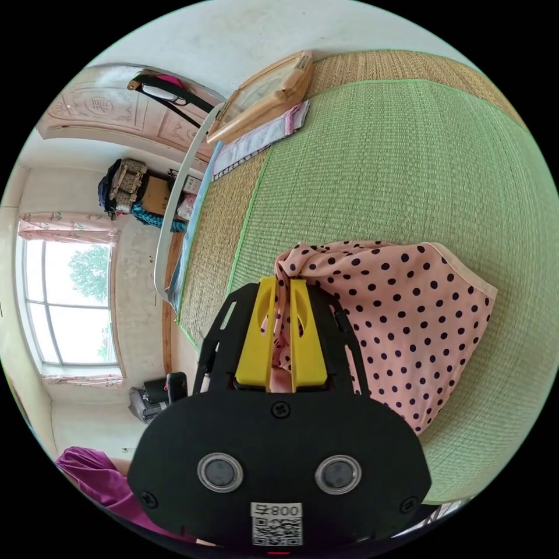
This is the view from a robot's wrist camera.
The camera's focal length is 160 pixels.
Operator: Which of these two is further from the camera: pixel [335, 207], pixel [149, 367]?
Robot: It's pixel [149, 367].
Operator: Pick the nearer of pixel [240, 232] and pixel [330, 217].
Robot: I'd say pixel [330, 217].
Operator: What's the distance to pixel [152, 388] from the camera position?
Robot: The depth is 7.0 ft.
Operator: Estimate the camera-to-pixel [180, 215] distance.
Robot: 5.0 ft or so.
